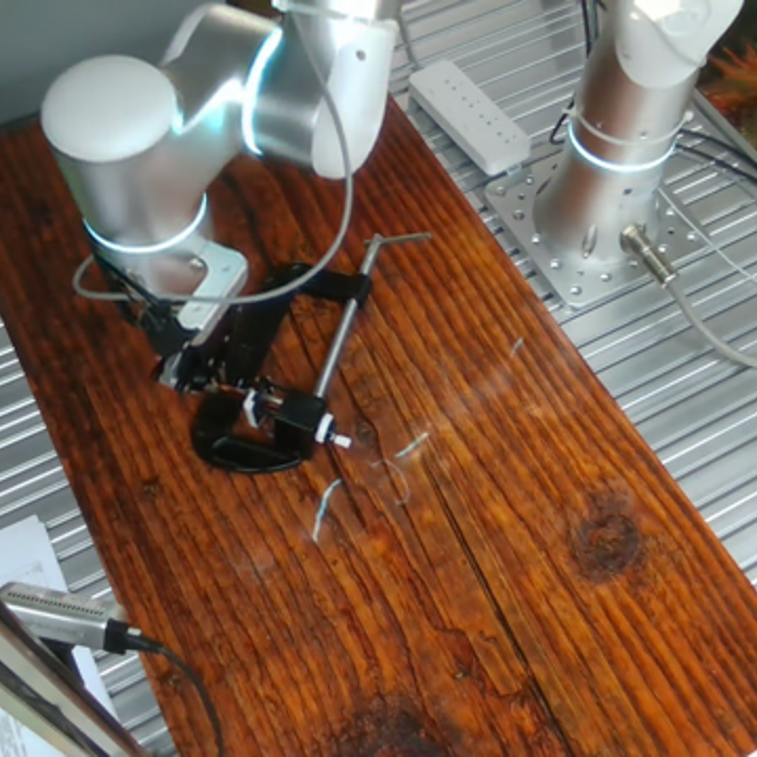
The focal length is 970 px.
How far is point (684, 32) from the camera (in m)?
0.939
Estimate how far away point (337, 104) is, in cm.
72.3
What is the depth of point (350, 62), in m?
0.720
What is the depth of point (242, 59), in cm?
73.1
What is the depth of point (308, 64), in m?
0.724
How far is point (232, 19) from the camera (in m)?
0.757
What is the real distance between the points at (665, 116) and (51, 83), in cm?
66.1
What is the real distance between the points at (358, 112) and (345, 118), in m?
0.013
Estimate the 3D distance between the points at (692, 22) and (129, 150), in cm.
56.6
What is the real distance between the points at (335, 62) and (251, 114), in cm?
7.8
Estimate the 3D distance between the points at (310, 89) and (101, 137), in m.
0.160
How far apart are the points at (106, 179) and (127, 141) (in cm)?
4.1
